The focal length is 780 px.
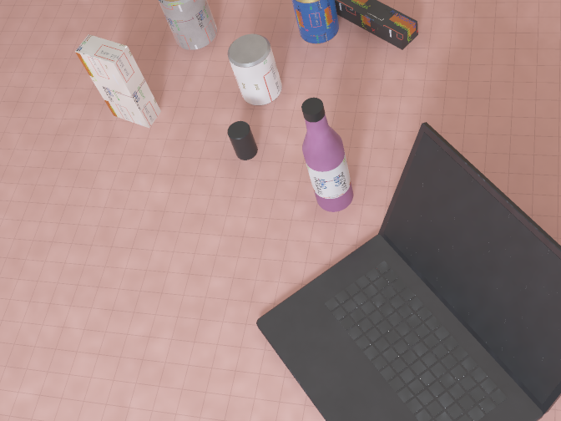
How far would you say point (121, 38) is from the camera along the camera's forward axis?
1.534 metres

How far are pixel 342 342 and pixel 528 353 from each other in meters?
0.255

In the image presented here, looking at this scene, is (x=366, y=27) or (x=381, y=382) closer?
(x=381, y=382)

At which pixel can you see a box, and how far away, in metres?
[118, 80], 1.296 metres

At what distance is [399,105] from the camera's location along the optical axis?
1.317m

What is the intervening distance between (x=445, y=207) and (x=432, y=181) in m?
0.039

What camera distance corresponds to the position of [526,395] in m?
1.017

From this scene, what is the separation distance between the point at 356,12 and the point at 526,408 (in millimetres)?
750

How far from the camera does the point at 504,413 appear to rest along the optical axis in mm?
1011

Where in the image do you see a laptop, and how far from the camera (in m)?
(444, 307), 1.102 m

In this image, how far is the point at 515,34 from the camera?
1.348 meters

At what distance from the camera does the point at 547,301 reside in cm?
94.3

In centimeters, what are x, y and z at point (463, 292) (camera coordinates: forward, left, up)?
(106.3, -25.1, -11.3)

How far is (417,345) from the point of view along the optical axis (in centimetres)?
108.0

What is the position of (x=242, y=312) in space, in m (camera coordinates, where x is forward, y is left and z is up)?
(1.173, 0.057, -0.155)

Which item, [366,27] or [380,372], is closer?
[380,372]

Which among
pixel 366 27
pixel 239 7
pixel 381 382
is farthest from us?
pixel 239 7

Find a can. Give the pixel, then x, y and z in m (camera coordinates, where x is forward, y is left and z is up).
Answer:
[255, 69], at (1.293, 0.042, 0.234)

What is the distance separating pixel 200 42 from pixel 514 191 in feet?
2.111

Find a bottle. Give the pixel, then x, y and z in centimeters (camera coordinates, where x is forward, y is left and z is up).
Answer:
(325,159), at (111.3, -6.5, 7.4)

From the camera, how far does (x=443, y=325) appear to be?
1089mm
